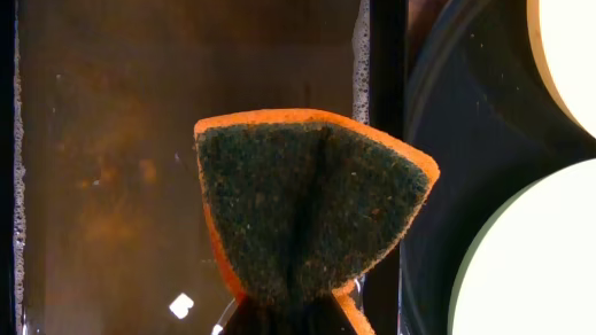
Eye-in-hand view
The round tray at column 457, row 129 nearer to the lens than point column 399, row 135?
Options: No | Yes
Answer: No
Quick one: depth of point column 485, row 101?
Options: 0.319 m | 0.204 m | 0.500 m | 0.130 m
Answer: 0.204 m
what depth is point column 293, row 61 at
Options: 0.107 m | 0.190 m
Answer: 0.190 m
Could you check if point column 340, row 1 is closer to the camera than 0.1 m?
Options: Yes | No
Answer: No
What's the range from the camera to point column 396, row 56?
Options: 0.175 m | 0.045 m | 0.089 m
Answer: 0.175 m
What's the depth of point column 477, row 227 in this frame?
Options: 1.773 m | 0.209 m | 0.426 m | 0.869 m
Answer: 0.209 m
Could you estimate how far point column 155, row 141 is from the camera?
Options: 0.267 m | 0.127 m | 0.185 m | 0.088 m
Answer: 0.185 m
